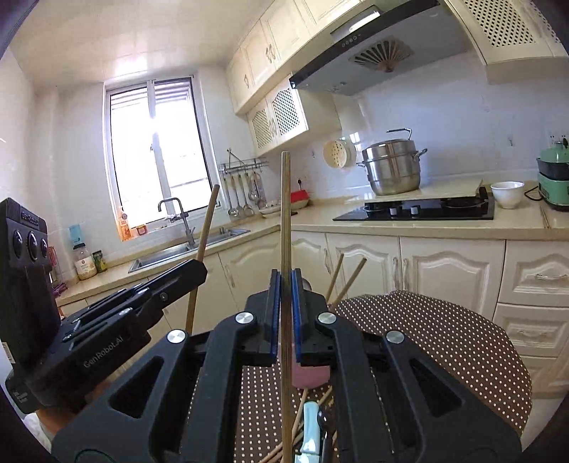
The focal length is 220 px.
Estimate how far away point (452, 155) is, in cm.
87.2
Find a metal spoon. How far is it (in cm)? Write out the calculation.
Location: (240, 209)
Endpoints: (230, 175), (241, 216)
Span in pixels = sqrt((241 - 230)**2 + (216 - 175)**2) = 42 px
Real span ~ 36.0 cm
Distance = focal length * real span / span in pixels = 220 * 36.0 / 42 = 188.6 cm
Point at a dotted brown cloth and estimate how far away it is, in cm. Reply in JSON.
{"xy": [451, 325], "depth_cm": 28.9}
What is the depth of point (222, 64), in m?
1.68
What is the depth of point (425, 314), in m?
0.35
